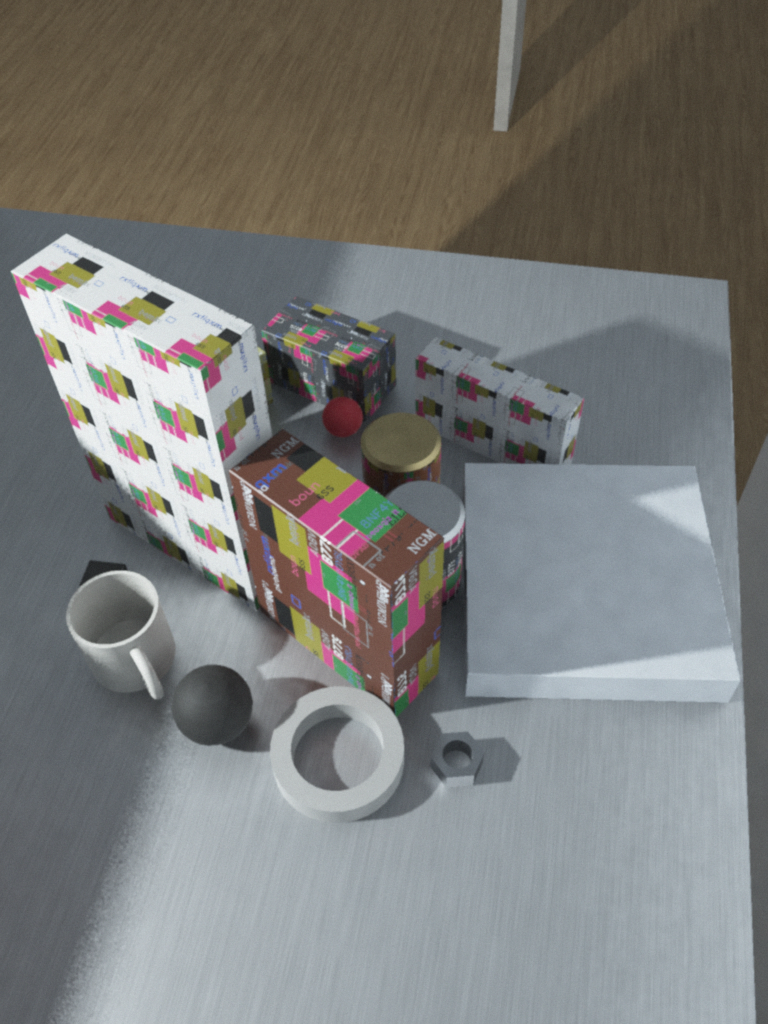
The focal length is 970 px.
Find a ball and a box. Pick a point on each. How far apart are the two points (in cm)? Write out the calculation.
Ball: at (342, 417), depth ≈ 100.5 cm
Box: at (342, 568), depth ≈ 70.9 cm
Difference across the image ≈ 14.0 cm
Depth difference = 100.5 - 70.9 = 29.6 cm
Distance = √(difference across the image² + depth difference²) = √(14.0² + 29.6²) = 32.7 cm
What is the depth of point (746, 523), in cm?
143.4
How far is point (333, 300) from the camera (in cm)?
117.8
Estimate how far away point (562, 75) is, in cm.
306.6
